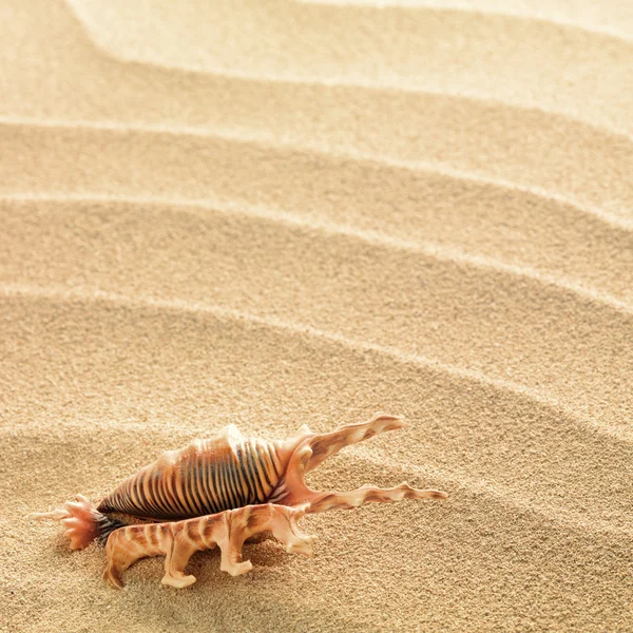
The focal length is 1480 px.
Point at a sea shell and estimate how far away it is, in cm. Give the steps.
Pixel: (221, 499)
Opposite edges: (31, 515), (442, 493)
Apparent size = √((442 − 31)² + (515 − 493)²) = 412 px
Real size ≈ 13.5 cm
Depth = focal length × real size ÷ apparent size = 1480 × 13.5 ÷ 412 = 48.5 cm
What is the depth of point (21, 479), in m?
0.537
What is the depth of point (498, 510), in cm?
50.8
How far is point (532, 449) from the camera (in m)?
0.525
